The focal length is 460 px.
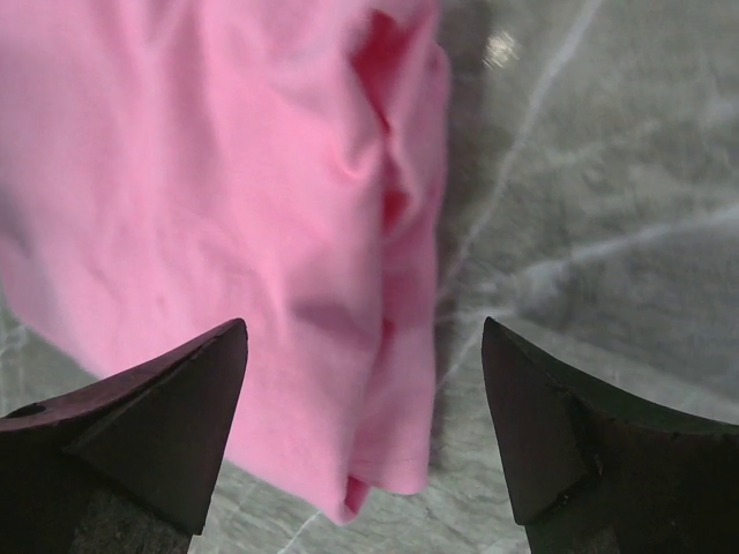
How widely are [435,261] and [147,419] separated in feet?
0.324

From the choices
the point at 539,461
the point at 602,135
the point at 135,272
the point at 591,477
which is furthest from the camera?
the point at 135,272

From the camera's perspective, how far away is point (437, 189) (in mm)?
146

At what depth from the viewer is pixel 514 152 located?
0.140 metres

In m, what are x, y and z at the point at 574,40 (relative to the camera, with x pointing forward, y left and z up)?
(0.123, -0.053, 0.064)

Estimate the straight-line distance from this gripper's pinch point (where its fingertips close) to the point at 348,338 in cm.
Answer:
0.7

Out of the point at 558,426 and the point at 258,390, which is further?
the point at 258,390

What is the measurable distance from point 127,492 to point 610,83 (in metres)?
0.147

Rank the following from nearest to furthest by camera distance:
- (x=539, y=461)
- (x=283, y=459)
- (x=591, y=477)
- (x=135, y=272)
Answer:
(x=591, y=477), (x=539, y=461), (x=283, y=459), (x=135, y=272)

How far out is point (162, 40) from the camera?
0.154m

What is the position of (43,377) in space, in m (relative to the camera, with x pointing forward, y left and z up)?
(0.362, 0.271, -0.083)

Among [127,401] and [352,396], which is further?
[352,396]

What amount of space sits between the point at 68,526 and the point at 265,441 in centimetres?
11.7

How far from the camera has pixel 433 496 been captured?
213 mm

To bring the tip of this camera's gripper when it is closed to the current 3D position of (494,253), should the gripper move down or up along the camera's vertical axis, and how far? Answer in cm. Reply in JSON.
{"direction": "up", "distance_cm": 2.6}

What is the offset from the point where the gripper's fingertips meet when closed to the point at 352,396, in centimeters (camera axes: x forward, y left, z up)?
(0.9, 0.4, -2.4)

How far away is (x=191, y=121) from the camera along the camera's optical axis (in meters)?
0.161

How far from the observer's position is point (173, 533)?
0.097 meters

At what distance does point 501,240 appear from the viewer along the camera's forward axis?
15.3 centimetres

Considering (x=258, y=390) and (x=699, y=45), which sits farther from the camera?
(x=258, y=390)

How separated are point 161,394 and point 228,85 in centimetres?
10.6

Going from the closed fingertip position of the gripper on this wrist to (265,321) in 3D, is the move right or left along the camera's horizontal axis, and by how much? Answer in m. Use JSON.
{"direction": "left", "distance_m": 0.037}

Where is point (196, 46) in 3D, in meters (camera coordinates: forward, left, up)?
(0.152, 0.061, 0.077)

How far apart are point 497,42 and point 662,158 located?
0.057 metres

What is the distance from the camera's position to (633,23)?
4.56 inches

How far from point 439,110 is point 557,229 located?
0.052 metres

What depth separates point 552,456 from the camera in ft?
0.289
